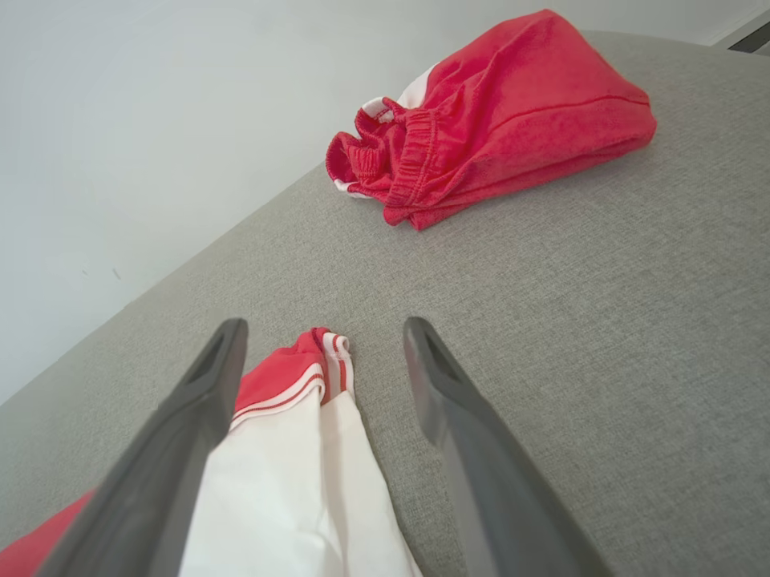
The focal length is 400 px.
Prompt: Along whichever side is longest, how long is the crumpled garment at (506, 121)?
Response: 18.4 centimeters

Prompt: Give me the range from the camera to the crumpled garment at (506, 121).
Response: 20.3 centimeters

